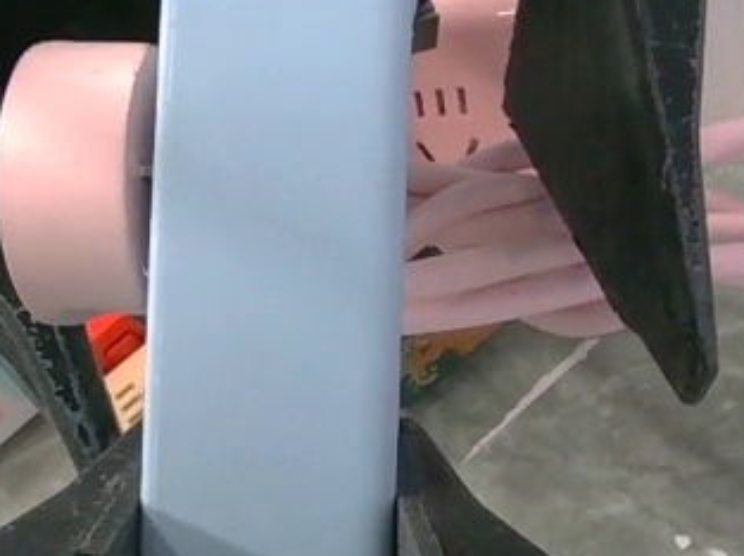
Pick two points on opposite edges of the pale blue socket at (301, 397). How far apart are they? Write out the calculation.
True size ≈ 2.6 cm
Edge pixels: (146, 392), (398, 401)
Size in the image = sqrt((398 - 146)^2 + (401 - 392)^2) = 252 px
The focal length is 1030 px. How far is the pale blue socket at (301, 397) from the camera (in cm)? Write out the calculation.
Depth = focal length * true size / size in the image = 1030 * 2.6 / 252 = 10.6 cm
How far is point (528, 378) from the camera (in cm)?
35.5
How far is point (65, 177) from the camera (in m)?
0.116
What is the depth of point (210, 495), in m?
0.107
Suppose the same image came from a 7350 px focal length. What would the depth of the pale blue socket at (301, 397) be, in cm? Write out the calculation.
Depth = focal length * true size / size in the image = 7350 * 2.6 / 252 = 75.8 cm
